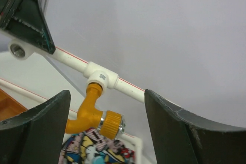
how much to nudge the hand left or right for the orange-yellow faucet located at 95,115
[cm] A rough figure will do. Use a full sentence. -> With respect to the gripper tips, the lateral displacement of the orange-yellow faucet located at 95,115 is 2 cm left.
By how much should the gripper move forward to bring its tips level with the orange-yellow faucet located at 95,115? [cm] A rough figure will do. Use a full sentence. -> Counting only the direction the gripper points, the orange-yellow faucet located at 95,115 is ahead of the jaw tips by 2 cm.
